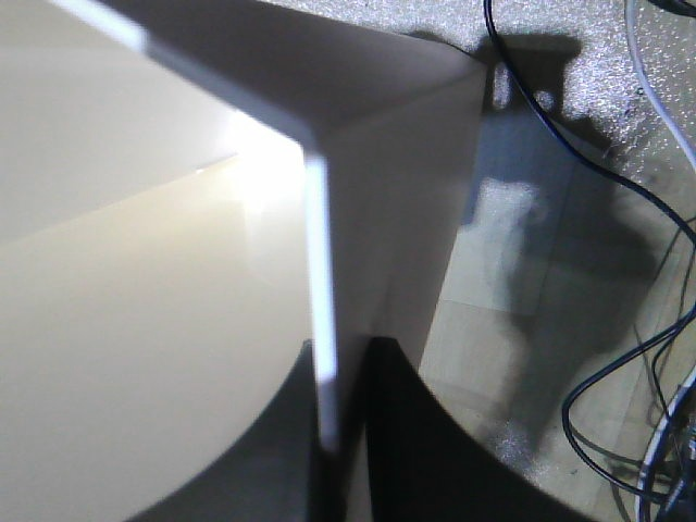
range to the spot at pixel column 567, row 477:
0.679 m
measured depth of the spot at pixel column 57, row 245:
0.367 m
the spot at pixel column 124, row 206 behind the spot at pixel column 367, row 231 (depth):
0.305 m
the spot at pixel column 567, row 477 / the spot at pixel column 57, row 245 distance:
0.636 m
